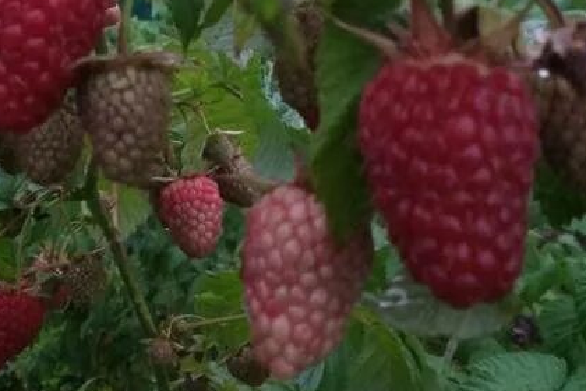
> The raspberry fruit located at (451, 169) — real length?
35mm
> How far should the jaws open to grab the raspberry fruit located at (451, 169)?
22mm
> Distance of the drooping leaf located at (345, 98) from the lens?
253mm
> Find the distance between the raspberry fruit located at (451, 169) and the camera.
237mm
